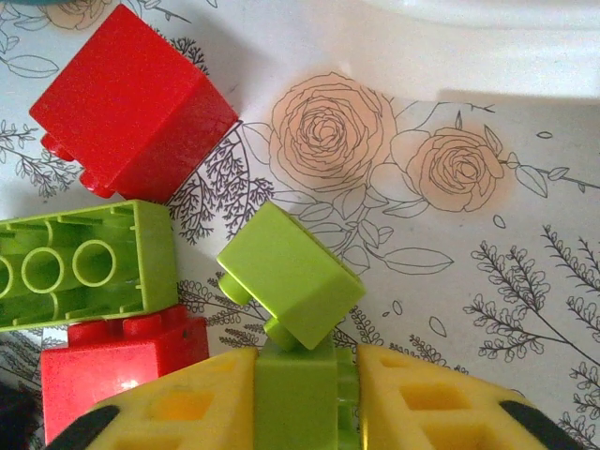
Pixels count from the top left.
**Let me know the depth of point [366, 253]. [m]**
0.114 metres

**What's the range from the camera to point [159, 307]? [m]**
0.103 metres

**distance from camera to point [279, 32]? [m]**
0.122 metres

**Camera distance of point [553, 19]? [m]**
0.112 metres

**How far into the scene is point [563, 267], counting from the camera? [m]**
0.107 metres

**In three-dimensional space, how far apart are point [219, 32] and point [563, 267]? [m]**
0.133 metres

